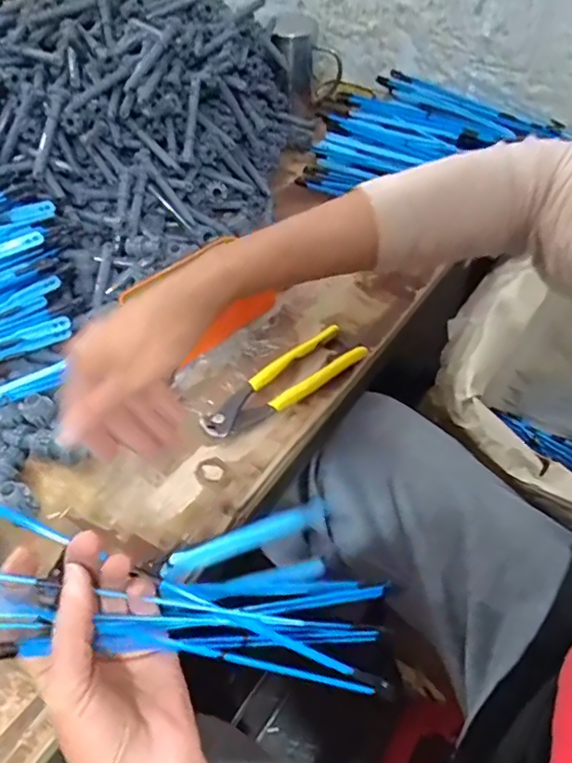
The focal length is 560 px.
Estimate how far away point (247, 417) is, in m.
0.50
